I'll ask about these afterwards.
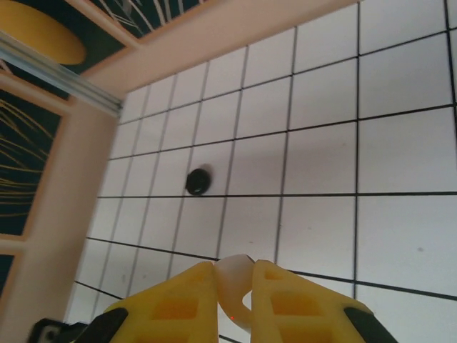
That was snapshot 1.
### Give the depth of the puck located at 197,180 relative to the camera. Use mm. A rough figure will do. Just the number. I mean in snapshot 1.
490

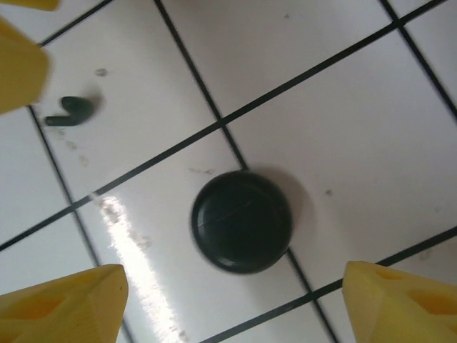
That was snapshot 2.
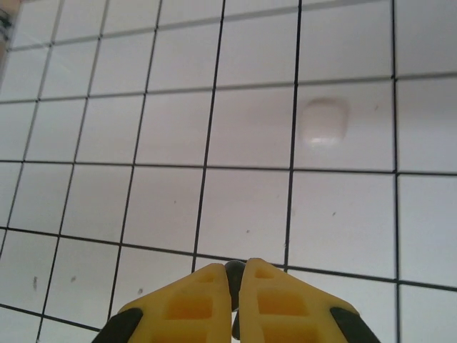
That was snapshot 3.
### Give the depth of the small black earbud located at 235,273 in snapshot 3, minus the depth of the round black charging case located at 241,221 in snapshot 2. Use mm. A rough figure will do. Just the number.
-46

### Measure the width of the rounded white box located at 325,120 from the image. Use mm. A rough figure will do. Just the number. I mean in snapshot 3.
48

